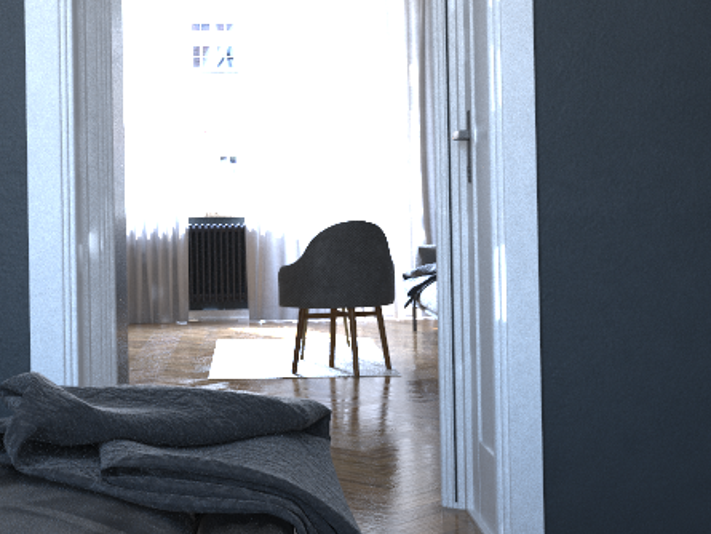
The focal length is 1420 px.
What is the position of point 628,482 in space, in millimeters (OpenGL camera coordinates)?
(632, -497, -3381)

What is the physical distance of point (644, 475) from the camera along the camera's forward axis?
133 inches

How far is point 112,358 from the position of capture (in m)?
4.22

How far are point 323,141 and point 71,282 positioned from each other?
7.53 metres

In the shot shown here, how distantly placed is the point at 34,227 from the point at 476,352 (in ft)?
4.67

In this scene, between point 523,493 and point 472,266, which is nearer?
point 523,493

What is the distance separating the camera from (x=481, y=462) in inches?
160

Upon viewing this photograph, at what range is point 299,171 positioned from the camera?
422 inches

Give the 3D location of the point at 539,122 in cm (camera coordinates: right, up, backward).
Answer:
(43, 34, -333)

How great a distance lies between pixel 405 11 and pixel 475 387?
702 cm

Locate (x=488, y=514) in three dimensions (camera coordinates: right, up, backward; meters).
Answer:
(0.36, -0.67, -3.97)

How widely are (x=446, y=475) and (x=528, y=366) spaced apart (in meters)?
1.06

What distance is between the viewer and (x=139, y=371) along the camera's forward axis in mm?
7718

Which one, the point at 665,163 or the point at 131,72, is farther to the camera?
the point at 131,72

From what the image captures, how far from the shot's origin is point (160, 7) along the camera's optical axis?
10623 millimetres

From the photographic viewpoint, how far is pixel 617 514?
11.1 ft

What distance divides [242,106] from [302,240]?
1214mm

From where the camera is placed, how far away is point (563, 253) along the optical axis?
3.34 meters

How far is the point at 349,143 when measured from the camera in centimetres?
1072

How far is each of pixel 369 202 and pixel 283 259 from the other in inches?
31.1

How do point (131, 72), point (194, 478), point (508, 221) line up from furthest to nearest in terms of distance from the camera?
point (131, 72) → point (508, 221) → point (194, 478)

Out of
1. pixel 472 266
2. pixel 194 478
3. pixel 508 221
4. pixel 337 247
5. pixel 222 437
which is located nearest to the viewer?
pixel 194 478

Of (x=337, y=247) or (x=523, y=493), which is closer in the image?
(x=523, y=493)
